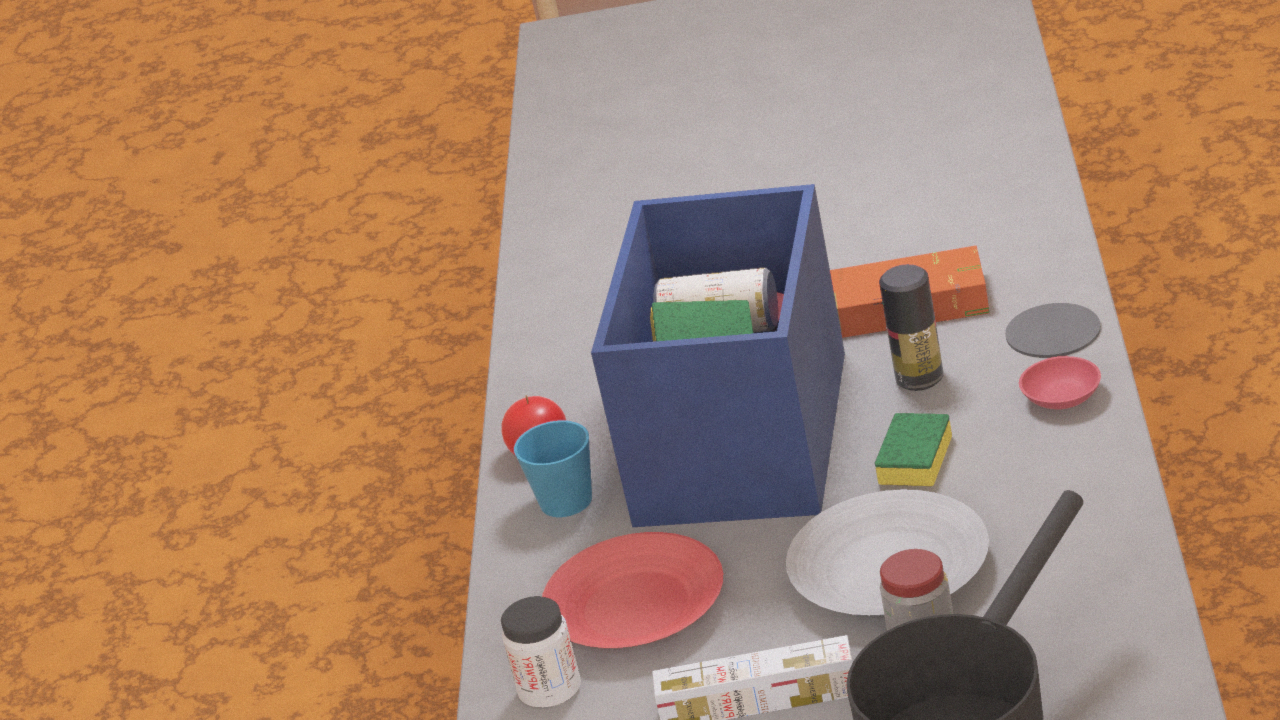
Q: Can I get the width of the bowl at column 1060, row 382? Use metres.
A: 0.08 metres, roughly.
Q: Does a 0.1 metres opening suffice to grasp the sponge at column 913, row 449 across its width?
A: yes
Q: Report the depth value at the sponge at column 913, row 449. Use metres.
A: Roughly 2.86 metres from the viewpoint.
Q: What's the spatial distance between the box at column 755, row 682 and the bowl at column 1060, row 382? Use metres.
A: About 0.58 metres apart.
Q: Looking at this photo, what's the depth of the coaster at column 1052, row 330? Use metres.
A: Roughly 3.04 metres.
